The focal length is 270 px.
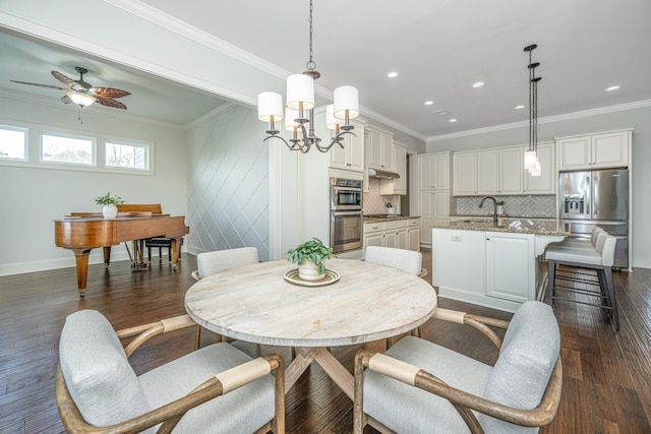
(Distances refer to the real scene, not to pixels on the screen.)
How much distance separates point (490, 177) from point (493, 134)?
3.48 feet

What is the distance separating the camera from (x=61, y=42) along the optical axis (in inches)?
80.2

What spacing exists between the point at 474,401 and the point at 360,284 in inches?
30.5

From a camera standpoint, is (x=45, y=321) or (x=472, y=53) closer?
(x=45, y=321)

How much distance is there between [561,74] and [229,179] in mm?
5220

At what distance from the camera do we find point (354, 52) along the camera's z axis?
313 cm

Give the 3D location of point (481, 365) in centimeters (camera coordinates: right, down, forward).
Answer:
(69, 65, 121)

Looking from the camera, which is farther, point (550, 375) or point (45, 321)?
point (45, 321)

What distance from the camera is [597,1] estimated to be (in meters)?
2.33

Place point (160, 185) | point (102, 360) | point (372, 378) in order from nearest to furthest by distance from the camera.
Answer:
point (102, 360), point (372, 378), point (160, 185)

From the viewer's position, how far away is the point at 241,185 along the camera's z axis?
4695mm

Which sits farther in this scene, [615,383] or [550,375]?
[615,383]

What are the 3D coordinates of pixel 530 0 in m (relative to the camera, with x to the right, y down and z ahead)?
(1.73, -1.83, 2.32)

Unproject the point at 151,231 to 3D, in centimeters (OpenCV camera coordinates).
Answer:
(-248, 20, 391)

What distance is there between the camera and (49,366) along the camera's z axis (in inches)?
75.9

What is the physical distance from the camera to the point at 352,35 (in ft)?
9.21

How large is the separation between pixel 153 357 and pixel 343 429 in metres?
1.51

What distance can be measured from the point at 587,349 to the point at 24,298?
565 centimetres

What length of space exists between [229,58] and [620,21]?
153 inches

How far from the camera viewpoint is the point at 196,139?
6.03 metres

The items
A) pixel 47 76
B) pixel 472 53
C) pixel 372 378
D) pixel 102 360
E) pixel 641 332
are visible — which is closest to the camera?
pixel 102 360

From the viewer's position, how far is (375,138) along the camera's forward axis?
5.01m

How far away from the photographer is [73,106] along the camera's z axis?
15.8 feet
